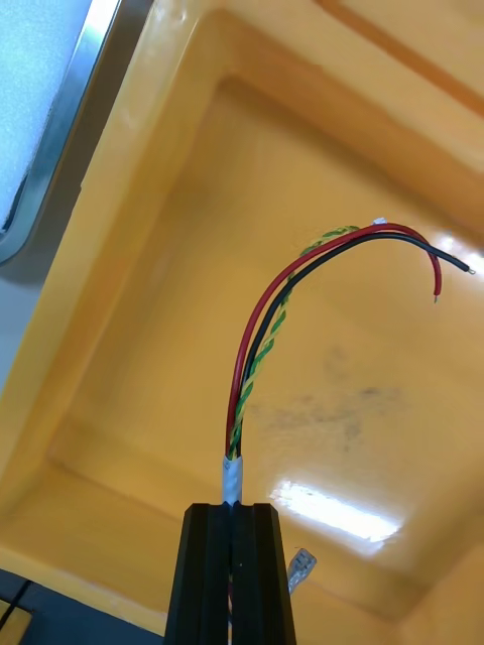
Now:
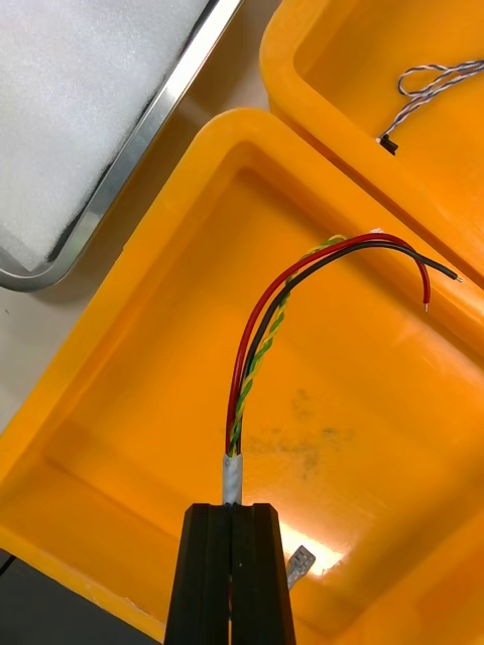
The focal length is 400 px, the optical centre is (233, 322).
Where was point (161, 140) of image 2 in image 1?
[119, 56]
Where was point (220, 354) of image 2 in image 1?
[229, 317]
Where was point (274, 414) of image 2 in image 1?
[303, 381]
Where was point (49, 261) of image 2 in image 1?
[5, 229]
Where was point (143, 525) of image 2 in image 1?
[169, 522]
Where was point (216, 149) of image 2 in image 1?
[180, 27]
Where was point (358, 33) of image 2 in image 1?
out of view
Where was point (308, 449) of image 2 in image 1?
[347, 417]
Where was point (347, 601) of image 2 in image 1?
[409, 578]
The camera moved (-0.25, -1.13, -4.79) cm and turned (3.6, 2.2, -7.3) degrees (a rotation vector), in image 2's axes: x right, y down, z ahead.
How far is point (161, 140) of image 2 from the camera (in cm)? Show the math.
In image 1: (119, 56)
Lens distortion: small
Corrected for the turn = (119, 56) rotated by (-3.6, -2.2, 7.3) degrees = (139, 76)
Shift in y = 76 - 140 = -64 px
Pixels from centre = 76 - 322 = -246 px
Depth = (focal length * move down - pixels from centre * move ahead) / shift = (400 * (-1.13) - (-246) * (-4.79)) / (-64) = (-452 - 1178.34) / (-64) = -1630.34 / (-64) = 25.5 cm
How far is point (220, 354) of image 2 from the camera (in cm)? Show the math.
In image 1: (229, 317)
Lens distortion: small
Corrected for the turn = (229, 317) rotated by (-3.6, -2.2, 7.3) degrees = (213, 341)
Shift in y = 341 - 354 = -13 px
Pixels from centre = 341 - 322 = 19 px
Depth = (focal length * move down - pixels from centre * move ahead) / shift = (400 * (-1.13) - 19 * (-4.79)) / (-13) = (-452 - (-91.01)) / (-13) = -360.99 / (-13) = 27.8 cm
